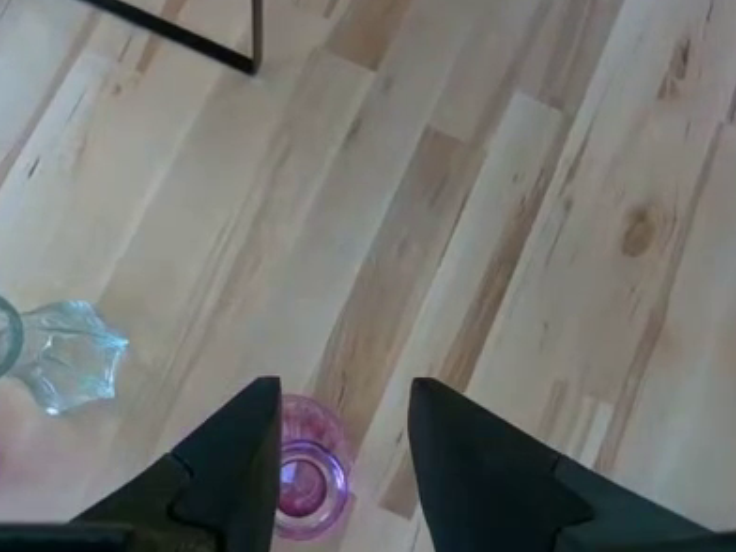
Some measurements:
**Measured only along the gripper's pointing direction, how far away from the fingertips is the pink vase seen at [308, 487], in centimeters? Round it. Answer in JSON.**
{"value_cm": 8}

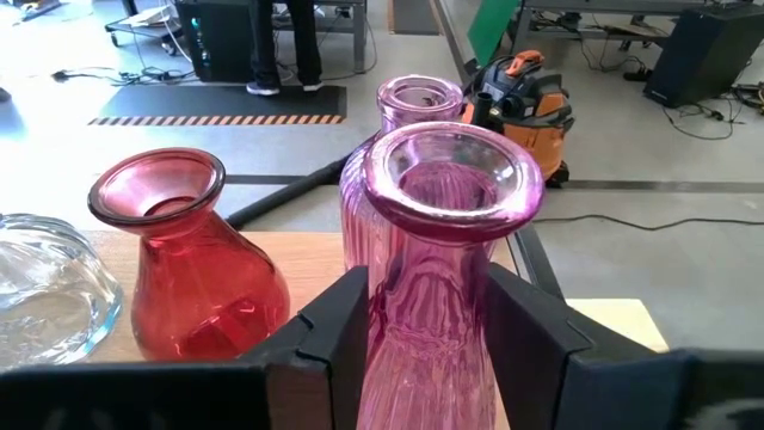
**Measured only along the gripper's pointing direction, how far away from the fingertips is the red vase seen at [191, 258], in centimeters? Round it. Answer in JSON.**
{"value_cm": 4}

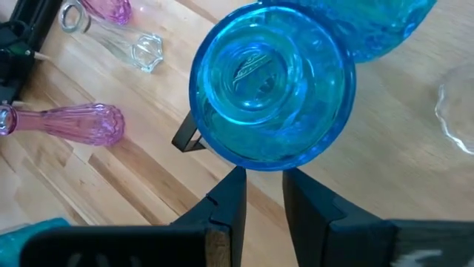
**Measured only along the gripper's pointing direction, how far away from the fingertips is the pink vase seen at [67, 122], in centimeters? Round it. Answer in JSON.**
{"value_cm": 21}

